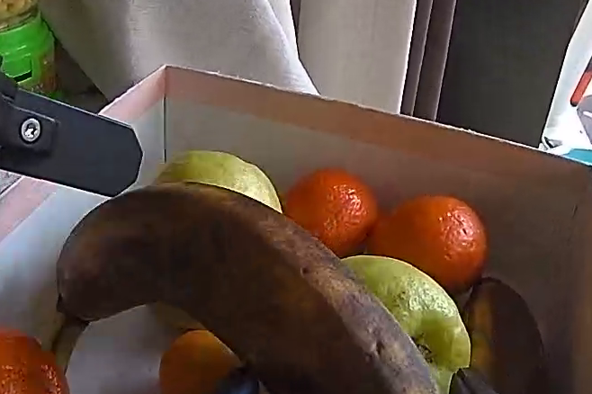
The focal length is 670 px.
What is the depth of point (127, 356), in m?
0.236
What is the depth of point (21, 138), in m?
0.123
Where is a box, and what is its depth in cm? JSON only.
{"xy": [541, 203], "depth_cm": 27.5}
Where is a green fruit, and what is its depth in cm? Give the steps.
Location: (226, 163)
Endpoints: (168, 162), (274, 187)
Size in the image = √((274 - 168)² + (187 - 162)²) = 109 px
Actual size ≈ 4.0 cm
Distance from the camera = focal length × actual size / size in the image = 670 × 4.0 / 109 = 24.6 cm
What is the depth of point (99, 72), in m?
0.357
